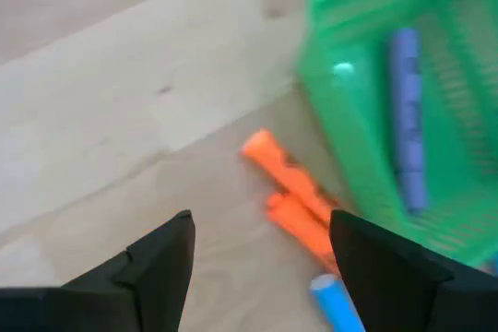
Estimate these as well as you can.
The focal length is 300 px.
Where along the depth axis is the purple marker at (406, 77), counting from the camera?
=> The purple marker at (406, 77) lies at roughly 19.1 centimetres from the camera.
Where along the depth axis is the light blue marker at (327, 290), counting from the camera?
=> The light blue marker at (327, 290) lies at roughly 18.8 centimetres from the camera.
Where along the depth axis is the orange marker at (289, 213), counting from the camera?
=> The orange marker at (289, 213) lies at roughly 18.4 centimetres from the camera.
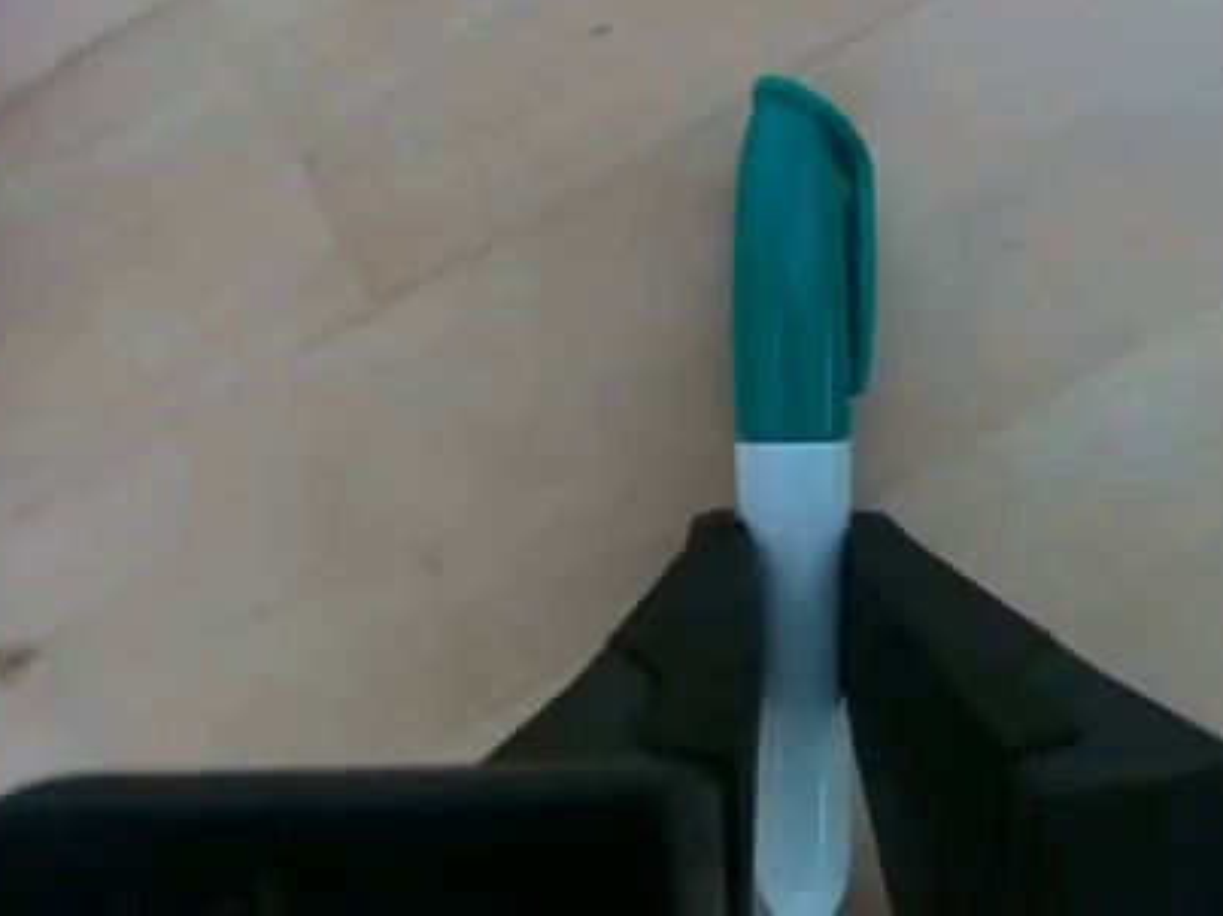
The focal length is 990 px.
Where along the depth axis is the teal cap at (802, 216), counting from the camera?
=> The teal cap at (802, 216) lies at roughly 9.6 centimetres from the camera.
